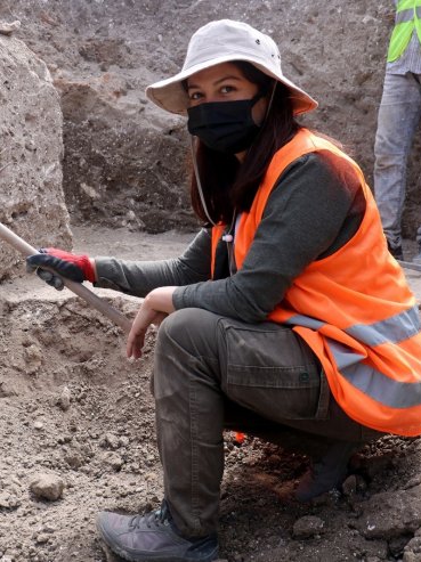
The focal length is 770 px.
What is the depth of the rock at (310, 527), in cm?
216.2
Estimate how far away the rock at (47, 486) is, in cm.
242.6
